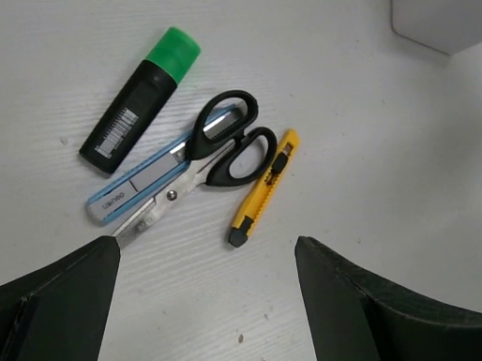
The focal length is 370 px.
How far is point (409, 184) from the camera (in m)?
0.334
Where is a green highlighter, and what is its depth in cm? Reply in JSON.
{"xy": [140, 101], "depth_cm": 22.5}
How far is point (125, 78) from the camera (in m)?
0.237
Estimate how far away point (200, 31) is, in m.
0.262
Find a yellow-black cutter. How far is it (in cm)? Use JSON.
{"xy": [263, 188], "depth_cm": 26.6}
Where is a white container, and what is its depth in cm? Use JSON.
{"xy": [457, 12], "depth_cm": 30.7}
